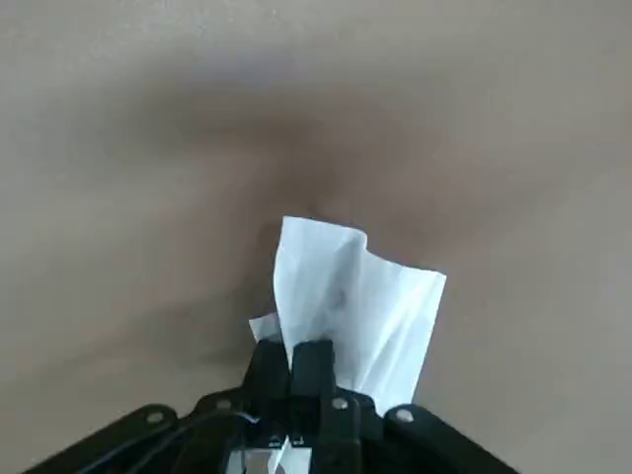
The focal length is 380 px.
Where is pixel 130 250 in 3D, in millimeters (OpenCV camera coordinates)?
(-72, 4, 146)

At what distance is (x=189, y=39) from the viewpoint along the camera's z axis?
119 mm

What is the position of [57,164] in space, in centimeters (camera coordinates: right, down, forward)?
(-9.0, -2.6, 13.0)

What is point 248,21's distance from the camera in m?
0.12

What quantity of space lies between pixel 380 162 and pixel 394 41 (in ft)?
0.13

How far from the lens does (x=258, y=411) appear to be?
10.7 centimetres

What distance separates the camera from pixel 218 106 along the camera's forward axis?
128mm

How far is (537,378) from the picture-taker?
203 mm

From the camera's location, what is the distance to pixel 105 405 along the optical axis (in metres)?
0.17

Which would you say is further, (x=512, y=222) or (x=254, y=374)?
(x=512, y=222)

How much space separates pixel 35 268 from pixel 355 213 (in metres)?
0.12

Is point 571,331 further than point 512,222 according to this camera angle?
Yes

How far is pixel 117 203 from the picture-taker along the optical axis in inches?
5.42

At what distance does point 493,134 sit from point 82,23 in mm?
143

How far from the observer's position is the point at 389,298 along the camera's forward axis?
16.0 centimetres

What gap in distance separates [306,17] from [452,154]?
2.81 inches

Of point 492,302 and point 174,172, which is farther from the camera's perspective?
point 492,302

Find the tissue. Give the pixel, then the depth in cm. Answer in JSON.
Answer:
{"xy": [346, 306], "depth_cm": 15.5}
